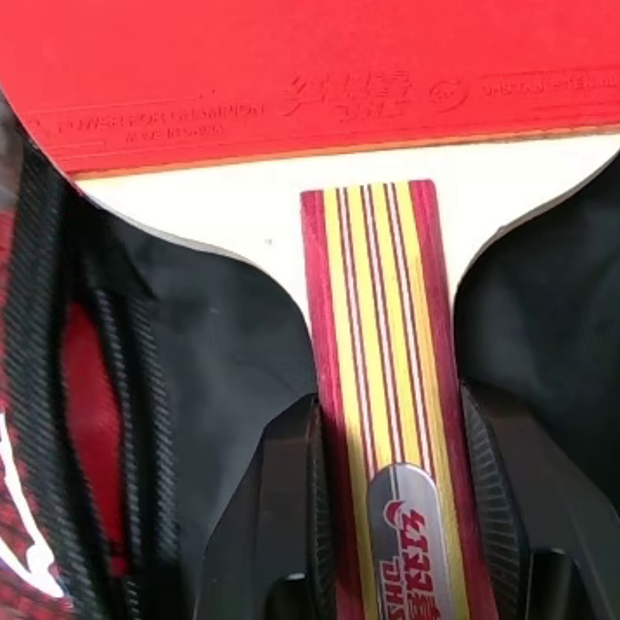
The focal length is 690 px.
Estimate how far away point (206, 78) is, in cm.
13.5
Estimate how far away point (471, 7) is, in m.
0.14
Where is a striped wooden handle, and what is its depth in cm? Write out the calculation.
Pixel: (380, 359)
Opposite edges: (332, 430), (459, 411)
Span in the image = √((459 − 332)² + (430 − 411)²) = 128 px
Actual span ≈ 2.4 cm
Distance = focal length × actual span / span in the image = 690 × 2.4 / 128 = 12.9 cm
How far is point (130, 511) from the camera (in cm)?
14.2
